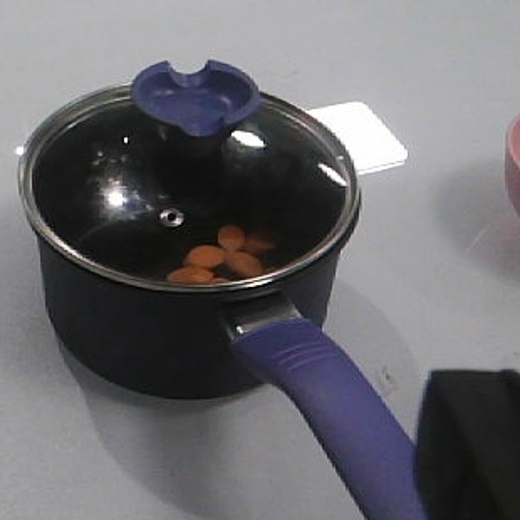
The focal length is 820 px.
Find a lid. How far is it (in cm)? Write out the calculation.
Pixel: (215, 220)
Edges: (20, 179), (354, 171)
Size in pixels = √((354 - 20)² + (179 - 171)²) = 334 px
True size ≈ 16.8 cm
Distance = focal length · true size / size in pixels = 820 · 16.8 / 334 = 41.2 cm
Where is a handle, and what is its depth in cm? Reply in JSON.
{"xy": [289, 353], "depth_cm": 32.7}
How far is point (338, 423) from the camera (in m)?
0.292
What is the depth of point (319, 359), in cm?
31.9
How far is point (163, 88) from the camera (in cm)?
39.0
